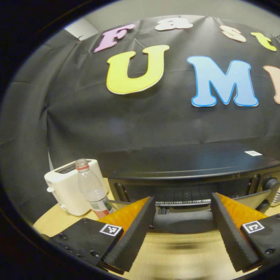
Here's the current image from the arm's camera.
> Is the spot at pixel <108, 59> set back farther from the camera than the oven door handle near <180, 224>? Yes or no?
Yes
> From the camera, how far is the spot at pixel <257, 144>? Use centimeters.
40.0cm
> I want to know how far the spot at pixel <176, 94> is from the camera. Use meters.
0.503m
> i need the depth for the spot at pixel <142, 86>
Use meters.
0.530m
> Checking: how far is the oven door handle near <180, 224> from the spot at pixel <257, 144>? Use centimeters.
59.4cm
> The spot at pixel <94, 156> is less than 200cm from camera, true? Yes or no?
Yes
